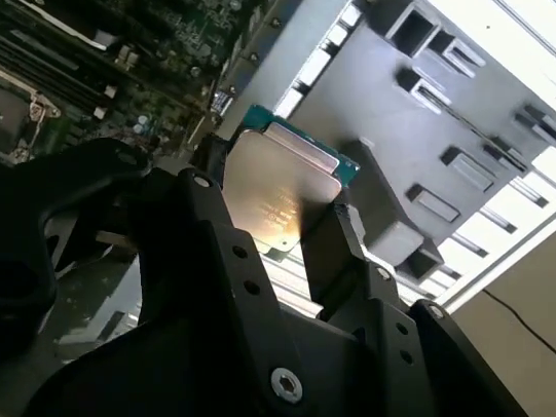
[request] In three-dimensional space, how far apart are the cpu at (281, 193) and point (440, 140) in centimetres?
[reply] 28.3
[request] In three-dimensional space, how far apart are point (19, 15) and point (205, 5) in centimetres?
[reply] 13.8
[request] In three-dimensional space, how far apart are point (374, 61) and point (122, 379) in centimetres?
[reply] 33.2
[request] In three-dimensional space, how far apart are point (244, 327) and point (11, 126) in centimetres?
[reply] 35.3
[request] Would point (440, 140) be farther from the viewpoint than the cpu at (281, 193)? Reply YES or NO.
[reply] YES.
